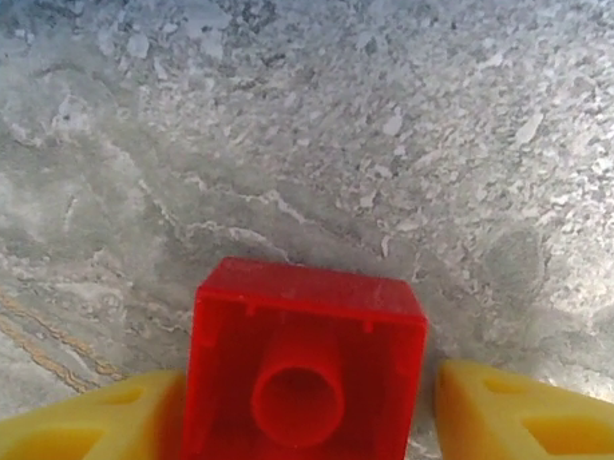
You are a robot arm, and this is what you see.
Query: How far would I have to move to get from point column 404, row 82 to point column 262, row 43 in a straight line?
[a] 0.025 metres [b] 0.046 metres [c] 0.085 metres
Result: a
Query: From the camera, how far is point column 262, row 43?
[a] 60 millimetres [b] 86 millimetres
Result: b
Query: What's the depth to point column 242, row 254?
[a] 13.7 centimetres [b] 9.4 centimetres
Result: b
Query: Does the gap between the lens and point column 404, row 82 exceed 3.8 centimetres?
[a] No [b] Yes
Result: b
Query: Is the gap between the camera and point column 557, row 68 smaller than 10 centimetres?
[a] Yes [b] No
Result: a
